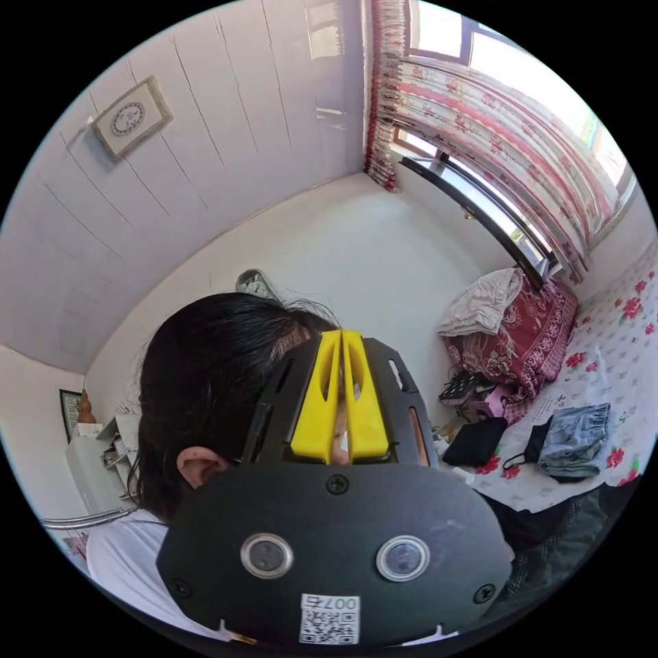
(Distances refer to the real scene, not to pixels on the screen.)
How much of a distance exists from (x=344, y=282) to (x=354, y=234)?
532 mm

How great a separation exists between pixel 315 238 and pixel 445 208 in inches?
49.92

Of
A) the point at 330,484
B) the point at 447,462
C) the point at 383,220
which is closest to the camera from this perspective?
the point at 330,484

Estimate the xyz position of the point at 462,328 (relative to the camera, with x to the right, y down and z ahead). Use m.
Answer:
(0.815, -0.053, 1.021)

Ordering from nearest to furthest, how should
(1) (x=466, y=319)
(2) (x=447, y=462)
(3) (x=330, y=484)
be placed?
1. (3) (x=330, y=484)
2. (2) (x=447, y=462)
3. (1) (x=466, y=319)

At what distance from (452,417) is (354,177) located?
2646mm

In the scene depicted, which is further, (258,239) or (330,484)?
(258,239)

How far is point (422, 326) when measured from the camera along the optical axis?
51.47 inches

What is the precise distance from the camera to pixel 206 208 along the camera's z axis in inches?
51.91

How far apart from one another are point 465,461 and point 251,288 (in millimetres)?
1841

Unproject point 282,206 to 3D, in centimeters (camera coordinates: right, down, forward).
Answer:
(-51.1, -138.1, 173.6)

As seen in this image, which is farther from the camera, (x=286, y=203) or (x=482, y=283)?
(x=286, y=203)

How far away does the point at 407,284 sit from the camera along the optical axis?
1.409 meters

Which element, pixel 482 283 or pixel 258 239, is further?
pixel 258 239

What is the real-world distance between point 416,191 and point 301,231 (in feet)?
4.190

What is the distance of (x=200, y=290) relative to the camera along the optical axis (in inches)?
59.16

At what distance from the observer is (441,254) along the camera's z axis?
1475 millimetres

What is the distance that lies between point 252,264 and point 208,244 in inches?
27.63

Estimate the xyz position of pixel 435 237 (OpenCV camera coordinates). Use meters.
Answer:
(0.999, -0.945, 1.530)

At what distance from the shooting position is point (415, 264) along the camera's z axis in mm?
1456

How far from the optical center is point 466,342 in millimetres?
1067

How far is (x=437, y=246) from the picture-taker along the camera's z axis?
1500 mm

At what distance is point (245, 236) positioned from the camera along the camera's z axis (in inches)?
64.77
